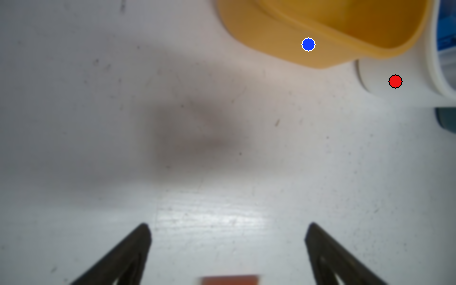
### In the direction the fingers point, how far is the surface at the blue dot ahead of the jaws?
approximately 6.9 centimeters

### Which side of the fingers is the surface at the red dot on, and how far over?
right by 16.7 centimeters

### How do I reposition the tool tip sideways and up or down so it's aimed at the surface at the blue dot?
right by 6.0 centimeters / up by 9.3 centimeters

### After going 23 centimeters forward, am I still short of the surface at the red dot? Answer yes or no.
no

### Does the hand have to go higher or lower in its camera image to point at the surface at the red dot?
up

